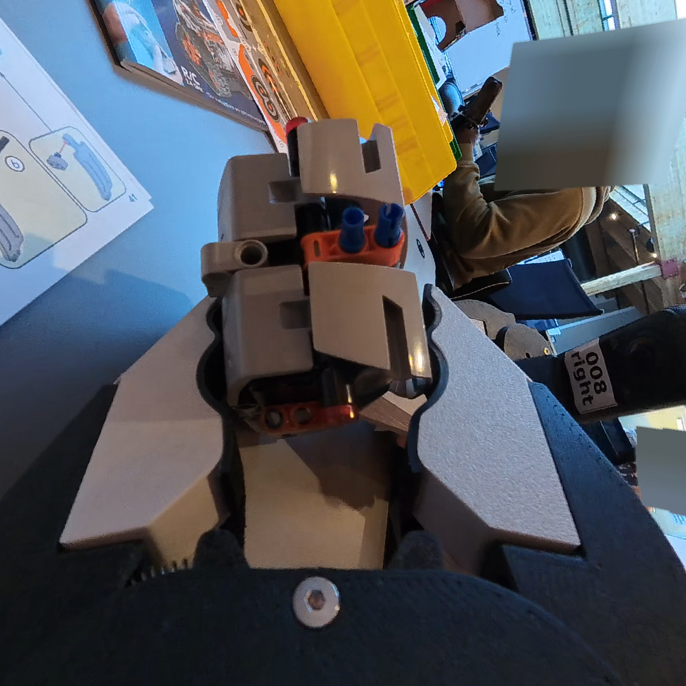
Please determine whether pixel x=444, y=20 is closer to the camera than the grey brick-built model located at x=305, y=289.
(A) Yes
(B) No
B
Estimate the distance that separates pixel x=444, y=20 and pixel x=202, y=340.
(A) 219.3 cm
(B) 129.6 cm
A
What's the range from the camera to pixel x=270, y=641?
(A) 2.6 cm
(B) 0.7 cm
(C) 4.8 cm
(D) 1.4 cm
C
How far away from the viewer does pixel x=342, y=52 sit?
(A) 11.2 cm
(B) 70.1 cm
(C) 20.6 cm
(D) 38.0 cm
D
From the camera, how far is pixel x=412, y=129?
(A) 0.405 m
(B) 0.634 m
A
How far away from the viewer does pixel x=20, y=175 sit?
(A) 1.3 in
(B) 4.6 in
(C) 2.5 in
B
